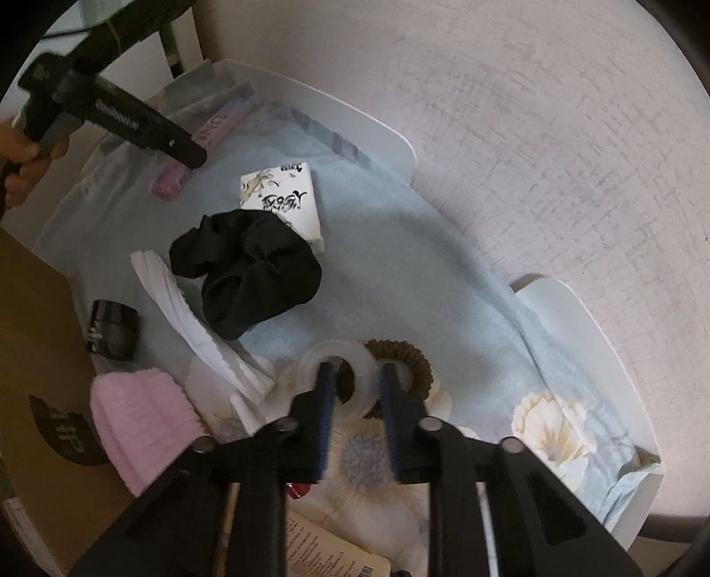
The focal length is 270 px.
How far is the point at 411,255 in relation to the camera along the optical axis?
0.531 ft

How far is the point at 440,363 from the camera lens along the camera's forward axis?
0.467ft

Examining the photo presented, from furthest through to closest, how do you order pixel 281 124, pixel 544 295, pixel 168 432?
pixel 281 124
pixel 544 295
pixel 168 432

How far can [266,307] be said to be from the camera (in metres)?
0.13

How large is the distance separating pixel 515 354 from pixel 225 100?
338 millimetres

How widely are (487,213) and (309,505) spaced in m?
0.19

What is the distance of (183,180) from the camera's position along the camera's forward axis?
170 millimetres

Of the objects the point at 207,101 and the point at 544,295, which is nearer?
the point at 544,295

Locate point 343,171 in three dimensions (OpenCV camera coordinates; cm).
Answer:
(-0.6, -9.2, 17.9)

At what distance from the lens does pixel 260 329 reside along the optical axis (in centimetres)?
14.2

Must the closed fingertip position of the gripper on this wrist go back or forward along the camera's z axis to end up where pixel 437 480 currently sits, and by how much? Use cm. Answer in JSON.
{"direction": "back", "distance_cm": 7.2}

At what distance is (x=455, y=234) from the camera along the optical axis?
16.3 centimetres

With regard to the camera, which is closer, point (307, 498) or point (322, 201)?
point (307, 498)

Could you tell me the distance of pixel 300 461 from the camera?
0.06 metres

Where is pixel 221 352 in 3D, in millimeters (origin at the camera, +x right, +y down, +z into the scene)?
(-67, 27, 127)

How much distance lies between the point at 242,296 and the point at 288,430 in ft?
0.23

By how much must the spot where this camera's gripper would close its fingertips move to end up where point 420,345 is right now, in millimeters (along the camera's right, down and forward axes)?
(37, -11, 16)

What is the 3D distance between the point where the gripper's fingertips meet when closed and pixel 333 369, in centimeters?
1.8

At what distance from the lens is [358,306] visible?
0.491 ft

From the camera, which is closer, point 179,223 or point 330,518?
point 330,518

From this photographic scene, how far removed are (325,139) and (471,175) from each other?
115 mm

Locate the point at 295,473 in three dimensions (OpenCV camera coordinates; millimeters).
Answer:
(-15, 47, 61)

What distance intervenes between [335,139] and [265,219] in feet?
0.32

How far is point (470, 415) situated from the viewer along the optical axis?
0.13m

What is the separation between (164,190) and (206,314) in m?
0.12

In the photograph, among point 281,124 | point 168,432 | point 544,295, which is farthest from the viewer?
point 281,124

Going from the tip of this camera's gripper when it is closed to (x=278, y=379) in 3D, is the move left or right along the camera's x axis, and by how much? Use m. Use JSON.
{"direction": "left", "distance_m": 0.039}
